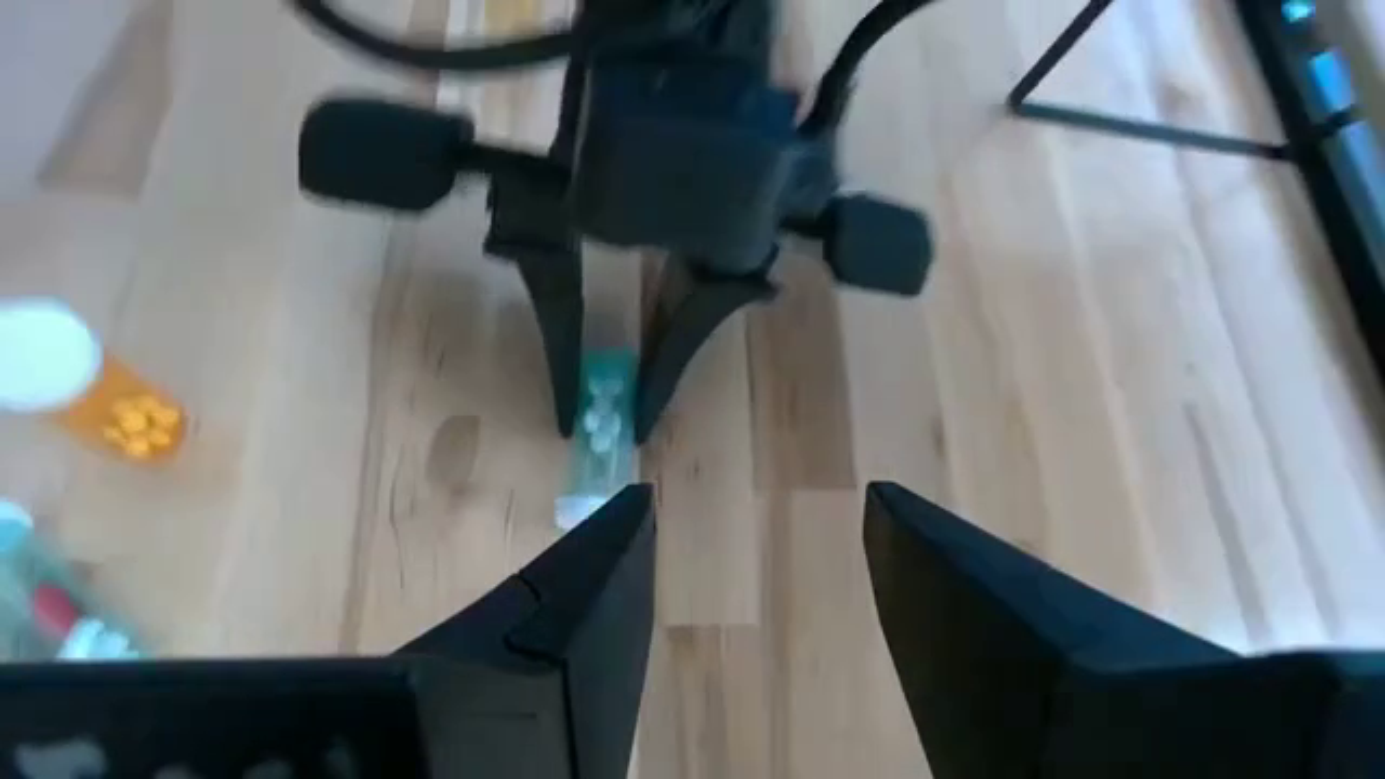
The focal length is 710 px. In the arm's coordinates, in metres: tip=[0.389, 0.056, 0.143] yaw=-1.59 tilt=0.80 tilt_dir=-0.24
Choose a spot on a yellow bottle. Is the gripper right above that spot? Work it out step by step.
Yellow bottle: pixel (66, 381)
Going straight down, the gripper lands at: (641, 615)
Offset right in the picture ≈ -0.153 m
Offset up in the picture ≈ 0.043 m
Picture right, in the arm's axes = (cos(yaw), sin(yaw)) = (cos(-1.59), sin(-1.59)) = (-0.019, -1.000)
Picture up, in the arm's axes = (-sin(yaw), cos(yaw)) = (1.000, -0.019)
Move = offset right × picture right + offset up × picture up = -0.153 × (-0.019, -1.000) + 0.043 × (1.000, -0.019) = (0.046, 0.152) m
Goal = tip + move = (0.389, 0.056) + (0.046, 0.152) = (0.435, 0.208) m
Length of the move = √(0.046² + 0.152²) = 0.159 m
Lined up (within 0.02 m)? 0.159 ≥ 0.02, so no
